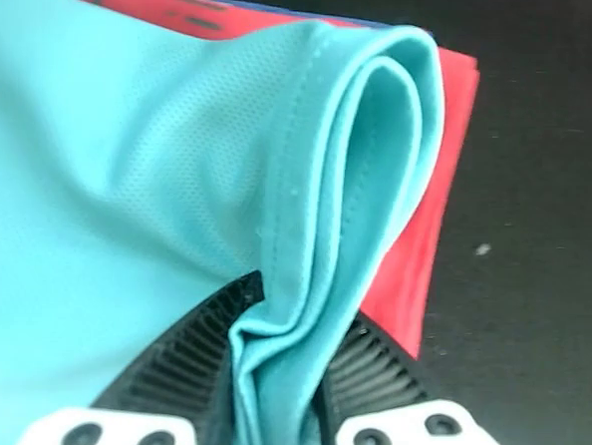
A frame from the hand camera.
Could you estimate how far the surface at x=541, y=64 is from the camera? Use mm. 292
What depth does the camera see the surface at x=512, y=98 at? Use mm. 283
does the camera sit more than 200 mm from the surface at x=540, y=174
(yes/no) Yes
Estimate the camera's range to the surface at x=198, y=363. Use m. 0.095
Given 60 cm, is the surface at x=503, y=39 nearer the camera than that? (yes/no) Yes
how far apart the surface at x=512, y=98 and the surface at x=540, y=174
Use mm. 52
